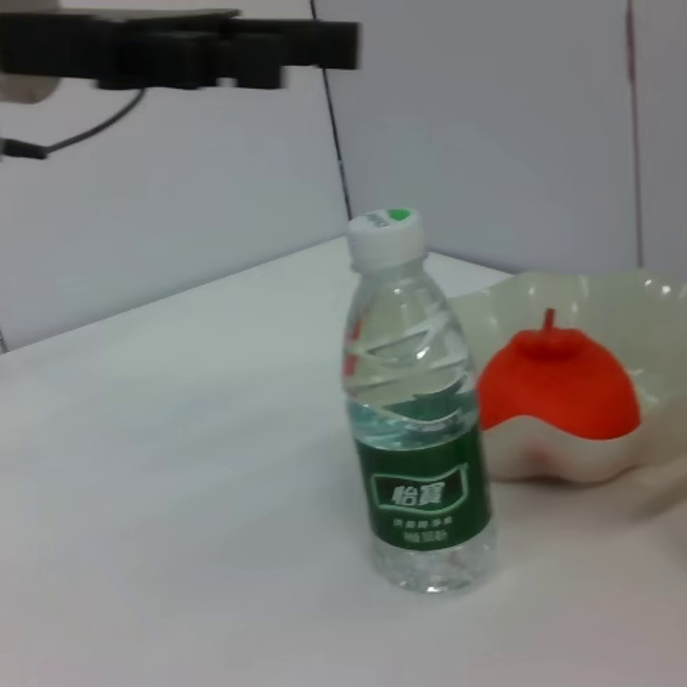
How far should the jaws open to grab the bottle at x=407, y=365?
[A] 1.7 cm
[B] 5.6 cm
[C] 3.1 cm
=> B
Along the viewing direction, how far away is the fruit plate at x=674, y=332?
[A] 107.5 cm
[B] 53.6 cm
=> B
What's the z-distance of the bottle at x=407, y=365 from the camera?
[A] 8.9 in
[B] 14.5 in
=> B
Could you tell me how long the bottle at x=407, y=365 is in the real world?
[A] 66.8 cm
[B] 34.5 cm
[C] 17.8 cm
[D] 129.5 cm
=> C
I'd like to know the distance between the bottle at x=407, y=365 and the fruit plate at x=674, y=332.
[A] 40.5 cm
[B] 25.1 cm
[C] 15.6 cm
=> B
